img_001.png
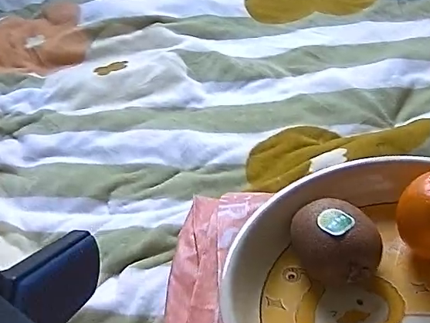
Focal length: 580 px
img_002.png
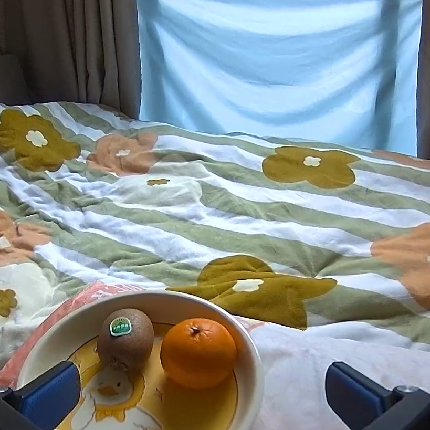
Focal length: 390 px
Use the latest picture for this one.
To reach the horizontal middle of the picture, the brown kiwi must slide right.
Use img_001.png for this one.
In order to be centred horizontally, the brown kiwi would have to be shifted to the left.
